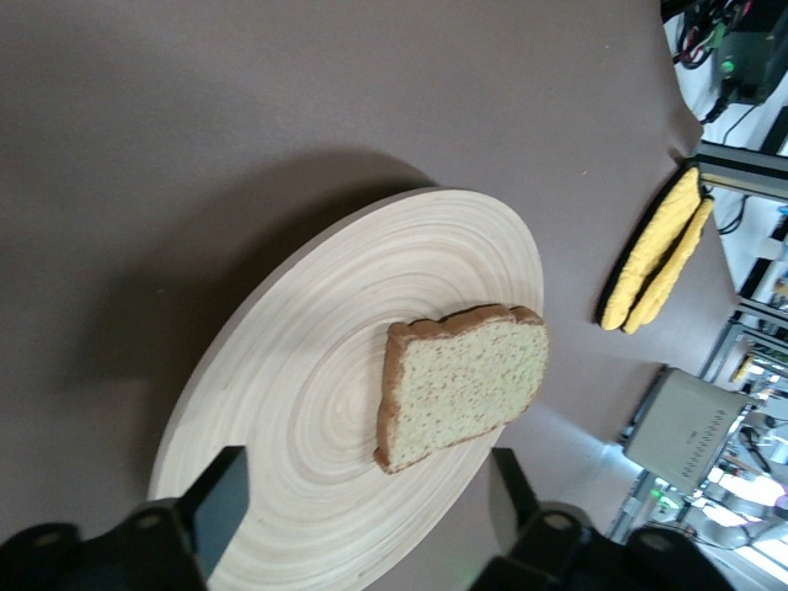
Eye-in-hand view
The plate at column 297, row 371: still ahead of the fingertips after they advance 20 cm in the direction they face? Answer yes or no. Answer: no
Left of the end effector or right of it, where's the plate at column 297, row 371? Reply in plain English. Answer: Compared with the jaws, the plate at column 297, row 371 is off to the left.
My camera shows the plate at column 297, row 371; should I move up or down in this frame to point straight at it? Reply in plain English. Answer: To face the plate at column 297, row 371 head-on, the arm should shift in its camera frame up.
